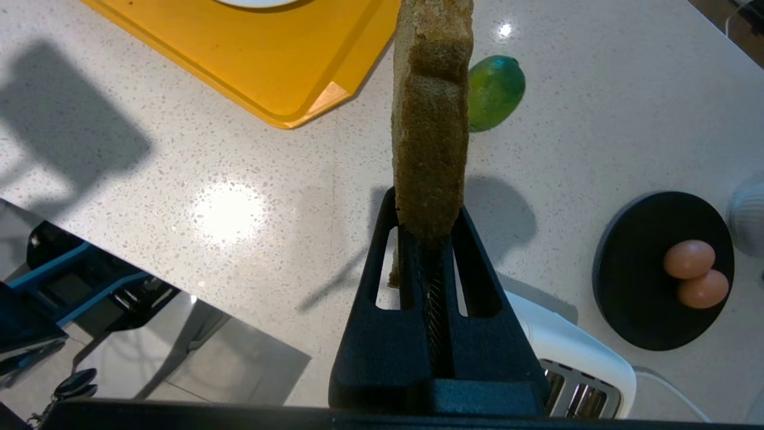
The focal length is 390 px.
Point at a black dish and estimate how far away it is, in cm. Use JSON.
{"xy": [632, 269], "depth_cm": 48.2}
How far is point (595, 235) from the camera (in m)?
0.479
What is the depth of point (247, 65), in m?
0.386
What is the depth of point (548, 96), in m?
0.454
